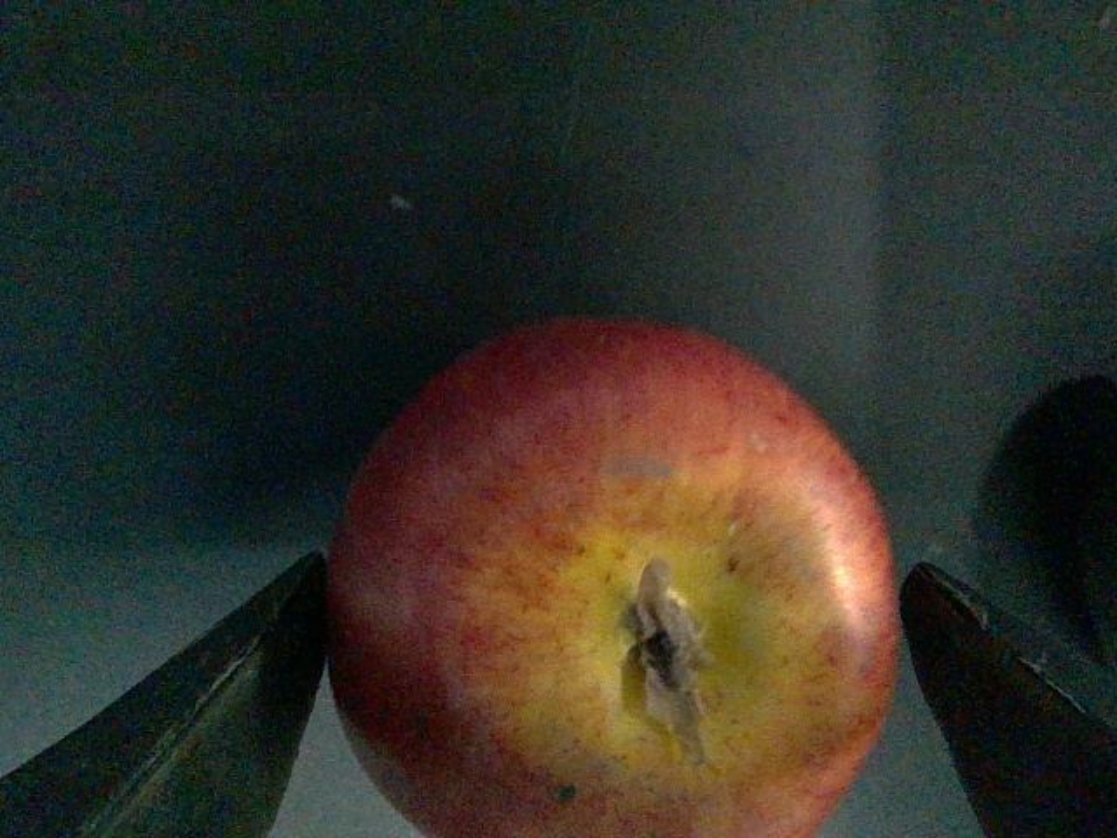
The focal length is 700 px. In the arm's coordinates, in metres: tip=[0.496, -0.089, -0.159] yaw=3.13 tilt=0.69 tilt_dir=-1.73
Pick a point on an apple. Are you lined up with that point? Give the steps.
Apple: at (611, 596)
Going straight down, the gripper lands at: (613, 583)
Offset right in the image ~ -0.006 m
Offset up in the image ~ 0.001 m
Image right, in the arm's axes = (cos(yaw), sin(yaw)) = (cos(3.13), sin(3.13)) = (-1.000, 0.012)
Image up, in the arm's axes = (-sin(yaw), cos(yaw)) = (-0.012, -1.000)
Move = offset right * image right + offset up * image up = -0.006 * (-1.000, 0.012) + 0.001 * (-0.012, -1.000) = (0.006, -0.001) m
Goal = tip + move = (0.496, -0.089) + (0.006, -0.001) = (0.502, -0.090) m
Distance to move = sqrt(0.006**2 + (-0.001)**2) = 0.006 m
Lined up (within 0.02 m)? 0.006 < 0.02, so yes
